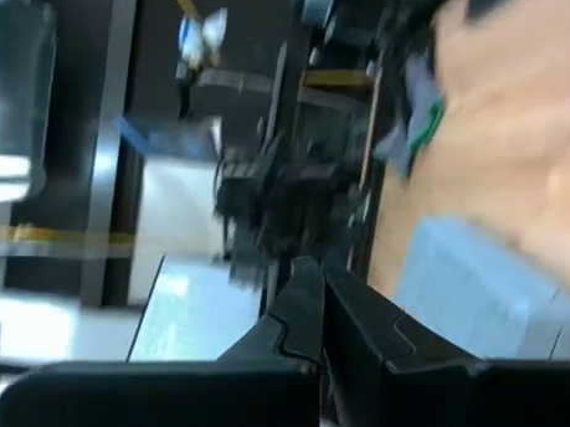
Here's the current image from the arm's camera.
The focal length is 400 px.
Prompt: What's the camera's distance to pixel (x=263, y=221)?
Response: 69 cm

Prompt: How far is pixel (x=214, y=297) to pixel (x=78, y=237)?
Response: 132 cm

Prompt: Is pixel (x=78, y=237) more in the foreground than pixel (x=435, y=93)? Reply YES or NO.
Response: NO

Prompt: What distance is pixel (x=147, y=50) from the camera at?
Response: 330 cm

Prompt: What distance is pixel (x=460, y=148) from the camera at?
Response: 44 cm

